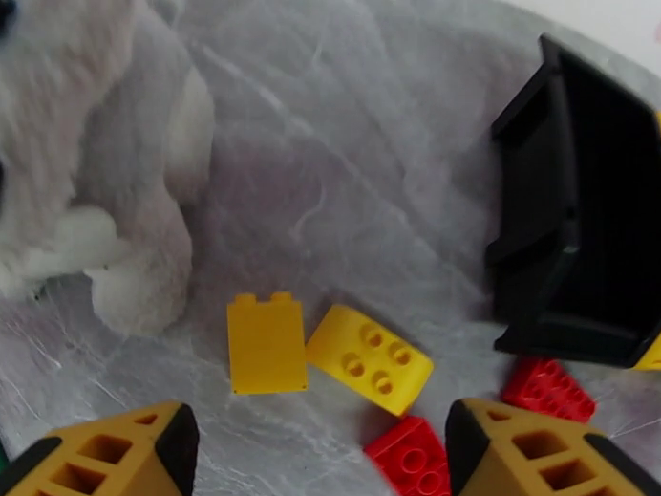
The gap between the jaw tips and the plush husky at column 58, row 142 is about 8.7cm.
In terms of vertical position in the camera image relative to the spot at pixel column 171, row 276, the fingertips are further down.
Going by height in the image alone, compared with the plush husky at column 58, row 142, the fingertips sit lower.
